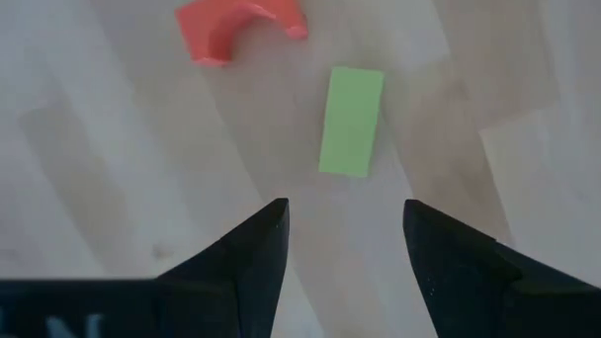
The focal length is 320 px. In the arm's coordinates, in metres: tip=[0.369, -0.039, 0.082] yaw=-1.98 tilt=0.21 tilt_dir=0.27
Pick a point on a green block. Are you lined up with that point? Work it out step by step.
Green block: at (352, 110)
Going straight down, the gripper lands at: (350, 163)
Offset right in the picture ≈ -0.001 m
Offset up in the picture ≈ 0.031 m
Picture right, in the arm's axes = (cos(yaw), sin(yaw)) = (cos(-1.98), sin(-1.98)) = (-0.398, -0.917)
Picture up, in the arm's axes = (-sin(yaw), cos(yaw)) = (0.917, -0.398)
Move = offset right × picture right + offset up × picture up = -0.001 × (-0.398, -0.917) + 0.031 × (0.917, -0.398) = (0.029, -0.011) m
Target = tip + move = (0.369, -0.039) + (0.029, -0.011) = (0.398, -0.050) m
Distance to move = √(0.029² + (-0.011)²) = 0.031 m
Lined up (within 0.02 m)? 0.031 ≥ 0.02, so no
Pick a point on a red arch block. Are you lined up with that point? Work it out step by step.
Red arch block: at (214, 17)
Going straight down, the gripper lands at: (350, 163)
Offset right in the picture ≈ -0.070 m
Offset up in the picture ≈ 0.079 m
Picture right, in the arm's axes = (cos(yaw), sin(yaw)) = (cos(-1.98), sin(-1.98)) = (-0.398, -0.917)
Picture up, in the arm's axes = (-sin(yaw), cos(yaw)) = (0.917, -0.398)
Move = offset right × picture right + offset up × picture up = -0.070 × (-0.398, -0.917) + 0.079 × (0.917, -0.398) = (0.100, 0.033) m
Target = tip + move = (0.369, -0.039) + (0.100, 0.033) = (0.469, -0.006) m
Distance to move = √(0.100² + 0.033²) = 0.105 m
Lined up (within 0.02 m)? 0.105 ≥ 0.02, so no
